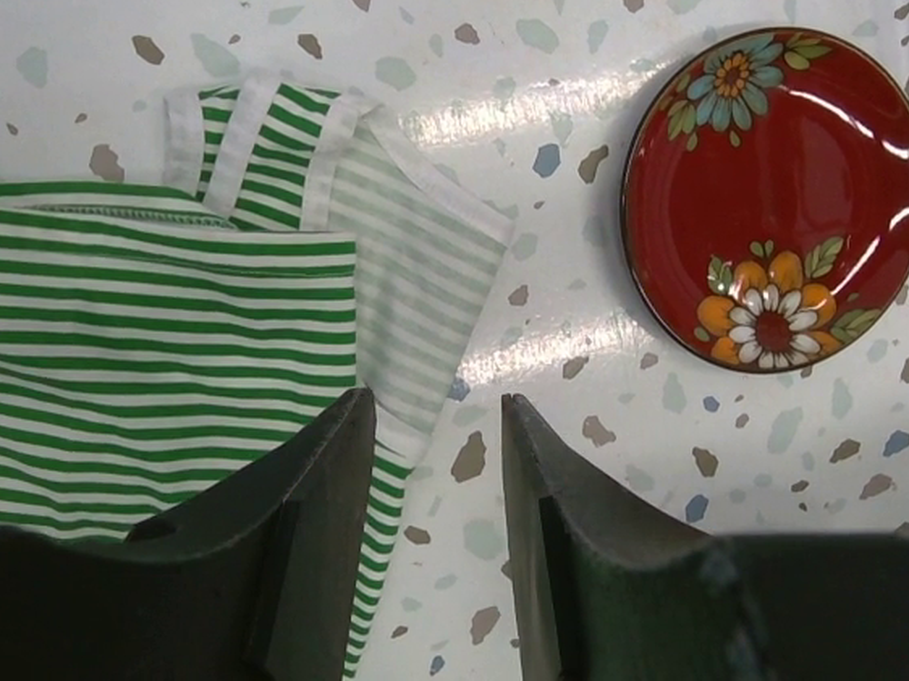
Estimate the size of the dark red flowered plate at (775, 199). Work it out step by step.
Actual size ≈ 15.7 cm
Edges: (692, 350), (856, 49)
Apparent size = √((856 - 692)² + (350 - 49)²) = 343 px
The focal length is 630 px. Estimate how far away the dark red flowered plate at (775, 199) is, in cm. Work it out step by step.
Depth = focal length × actual size / apparent size = 630 × 15.7 / 343 = 28.8 cm
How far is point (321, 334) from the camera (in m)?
0.265
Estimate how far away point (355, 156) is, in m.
0.271
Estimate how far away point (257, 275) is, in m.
0.250
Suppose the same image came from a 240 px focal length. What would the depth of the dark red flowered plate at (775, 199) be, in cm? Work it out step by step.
Depth = focal length × actual size / apparent size = 240 × 15.7 / 343 = 11.0 cm
